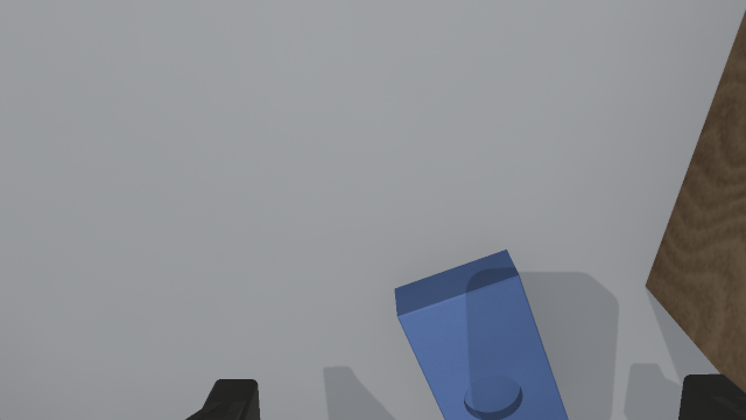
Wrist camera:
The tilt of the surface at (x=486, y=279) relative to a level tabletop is 89°.
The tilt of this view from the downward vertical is 24°.
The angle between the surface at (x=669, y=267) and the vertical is 0°.
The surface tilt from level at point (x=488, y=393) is 0°.
